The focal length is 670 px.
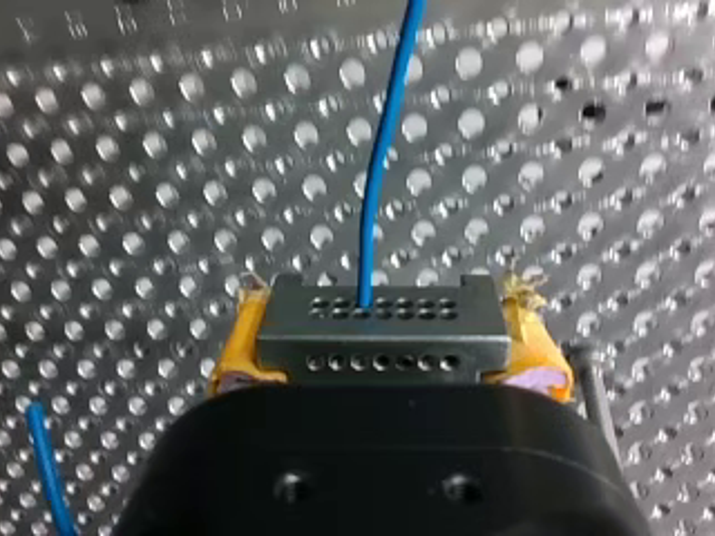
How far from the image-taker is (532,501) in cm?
6.7

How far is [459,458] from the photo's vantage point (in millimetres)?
72

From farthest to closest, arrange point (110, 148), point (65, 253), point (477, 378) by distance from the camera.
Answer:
point (65, 253), point (110, 148), point (477, 378)

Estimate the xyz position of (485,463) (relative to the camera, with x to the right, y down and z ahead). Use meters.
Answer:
(0.014, 0.021, 0.072)

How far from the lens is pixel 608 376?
0.26m

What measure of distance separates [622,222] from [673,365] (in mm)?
62

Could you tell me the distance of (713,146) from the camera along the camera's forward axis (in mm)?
219

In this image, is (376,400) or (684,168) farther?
(684,168)

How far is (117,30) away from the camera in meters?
0.25

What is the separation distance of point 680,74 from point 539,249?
7.3cm

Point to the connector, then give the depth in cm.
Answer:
[376, 336], 11.2 cm

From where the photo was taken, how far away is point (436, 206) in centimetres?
24.7

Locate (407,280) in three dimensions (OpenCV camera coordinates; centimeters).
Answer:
(2.0, 0.5, 26.2)

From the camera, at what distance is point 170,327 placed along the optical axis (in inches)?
11.57

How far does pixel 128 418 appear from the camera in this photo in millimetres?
320

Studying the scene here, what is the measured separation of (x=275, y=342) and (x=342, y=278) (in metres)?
0.15

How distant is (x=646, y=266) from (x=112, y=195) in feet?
0.69

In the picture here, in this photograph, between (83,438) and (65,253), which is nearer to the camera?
(65,253)
